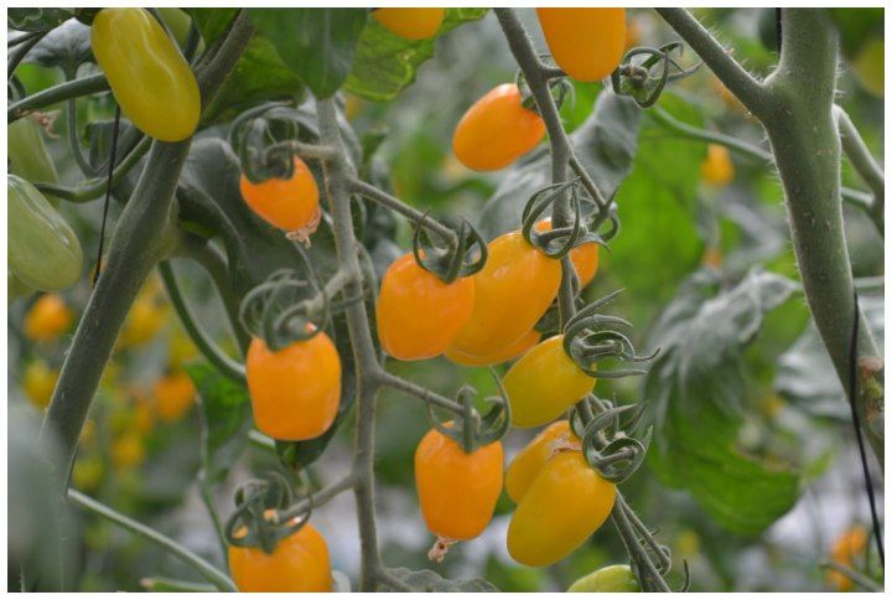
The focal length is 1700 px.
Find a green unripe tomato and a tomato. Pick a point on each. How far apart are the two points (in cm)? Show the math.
Green unripe tomato: pixel (40, 239), depth ≈ 49.4 cm
Tomato: pixel (146, 73), depth ≈ 45.4 cm
Difference in the image plane ≈ 5.7 cm
Depth difference = 49.4 - 45.4 = 4.0 cm
Total distance = √(difference in the image plane² + depth difference²) = √(5.7² + 4.0²) = 7.0 cm
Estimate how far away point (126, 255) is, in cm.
50.2
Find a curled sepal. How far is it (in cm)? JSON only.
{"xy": [263, 513], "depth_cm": 41.4}
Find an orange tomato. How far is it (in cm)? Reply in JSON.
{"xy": [508, 295], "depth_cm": 43.8}
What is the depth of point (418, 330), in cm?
42.5
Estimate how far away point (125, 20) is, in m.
0.45
